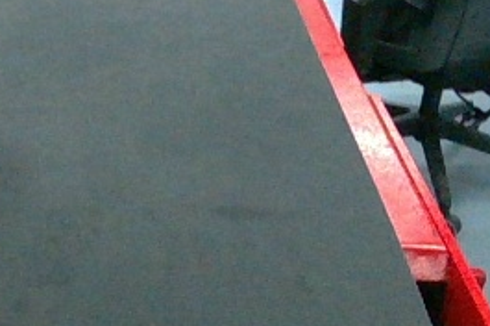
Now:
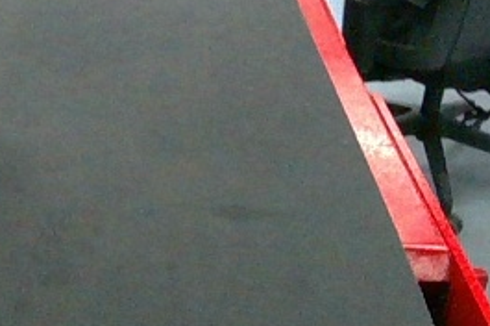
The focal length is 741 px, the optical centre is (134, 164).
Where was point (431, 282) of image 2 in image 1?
[429, 282]
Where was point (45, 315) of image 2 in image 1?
[45, 315]
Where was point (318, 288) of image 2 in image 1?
[317, 287]
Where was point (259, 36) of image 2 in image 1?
[258, 37]
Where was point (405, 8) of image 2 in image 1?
[404, 9]
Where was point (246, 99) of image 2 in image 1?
[245, 99]
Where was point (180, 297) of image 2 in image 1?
[179, 296]
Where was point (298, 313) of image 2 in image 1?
[297, 313]
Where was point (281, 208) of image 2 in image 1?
[280, 208]
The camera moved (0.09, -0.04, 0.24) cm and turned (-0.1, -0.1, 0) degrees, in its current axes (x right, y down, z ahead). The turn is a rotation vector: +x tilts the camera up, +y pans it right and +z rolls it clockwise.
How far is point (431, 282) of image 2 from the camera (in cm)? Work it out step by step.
Match in image 1: (429, 282)
Lens distortion: small
With the camera's turn undone = (429, 282) rotated by (0.1, 0.1, 0) degrees = (430, 281)
Parallax in x = 430 - 431 = -1 px, too small to triangulate
Depth by eye ≈ 46.4 cm
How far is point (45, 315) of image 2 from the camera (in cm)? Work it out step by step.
Match in image 1: (45, 315)
Lens distortion: small
With the camera's turn undone = (45, 315) rotated by (0.1, 0.1, 0) degrees = (46, 314)
Parallax in x = 46 - 45 = 1 px, too small to triangulate
Depth by eye ≈ 41.3 cm
